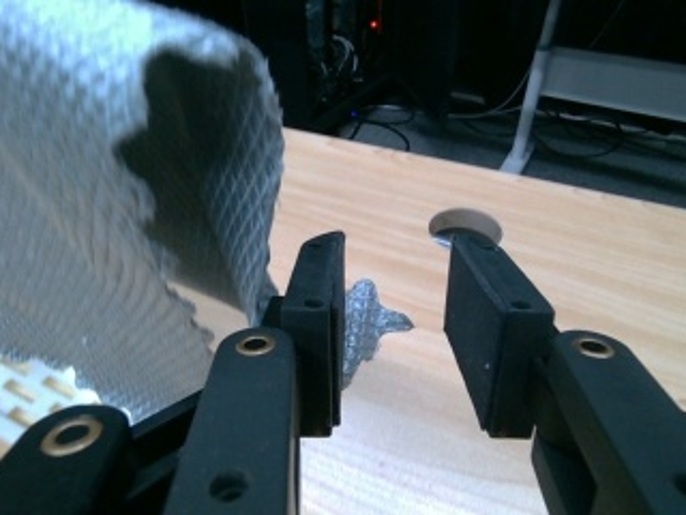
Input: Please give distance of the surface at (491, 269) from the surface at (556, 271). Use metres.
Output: 0.220 m
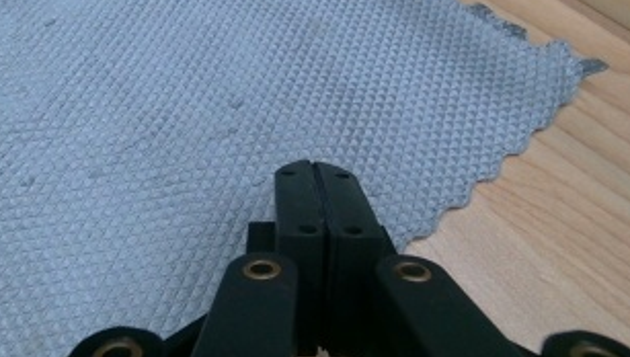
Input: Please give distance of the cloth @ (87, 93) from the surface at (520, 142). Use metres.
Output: 0.122 m
